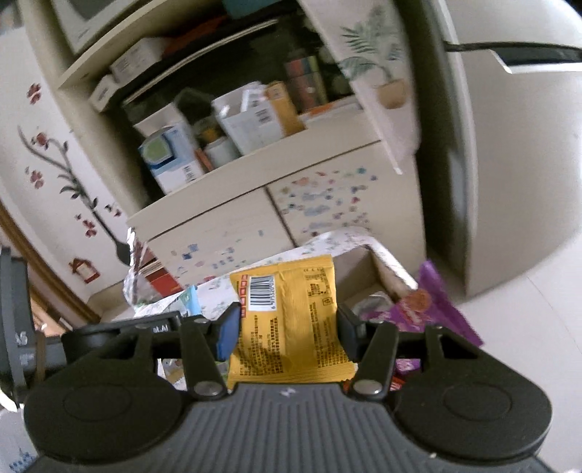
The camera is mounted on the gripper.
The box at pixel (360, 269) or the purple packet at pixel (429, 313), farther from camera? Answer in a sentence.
Ranking the box at pixel (360, 269) and the purple packet at pixel (429, 313) by depth, the farther comes out as the box.
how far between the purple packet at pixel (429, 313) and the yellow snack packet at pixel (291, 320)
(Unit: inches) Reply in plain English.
Straight-line distance, the purple packet at pixel (429, 313) to the yellow snack packet at pixel (291, 320): 6.1 in.
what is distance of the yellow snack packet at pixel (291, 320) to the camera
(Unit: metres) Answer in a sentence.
The distance between the lens and the yellow snack packet at pixel (291, 320) is 0.125 m.
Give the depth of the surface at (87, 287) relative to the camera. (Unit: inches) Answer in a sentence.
Looking through the camera, the surface at (87, 287) is about 45.4 in away.
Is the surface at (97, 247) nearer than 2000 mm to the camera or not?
yes
